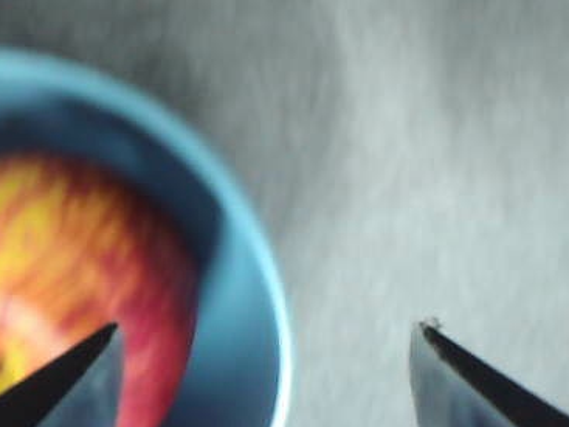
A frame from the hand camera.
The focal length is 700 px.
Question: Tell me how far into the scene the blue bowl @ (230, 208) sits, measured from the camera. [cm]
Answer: About 16.2 centimeters.

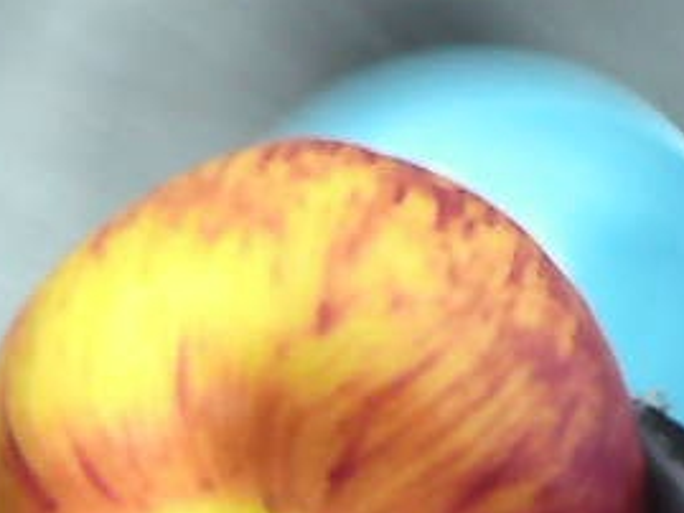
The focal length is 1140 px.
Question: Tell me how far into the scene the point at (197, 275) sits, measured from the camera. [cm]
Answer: About 10.3 centimeters.

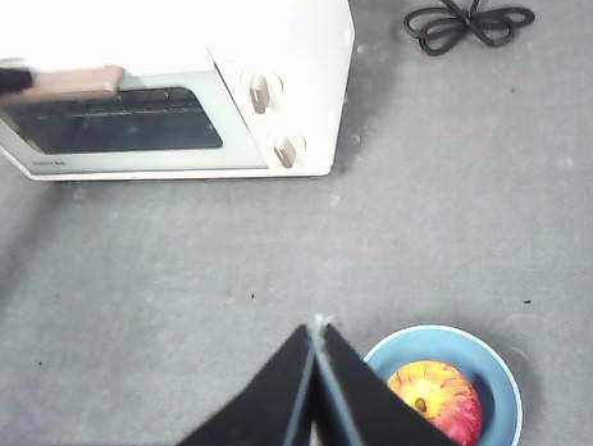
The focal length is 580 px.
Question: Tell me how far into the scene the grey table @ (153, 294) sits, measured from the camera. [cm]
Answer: About 58.7 centimeters.

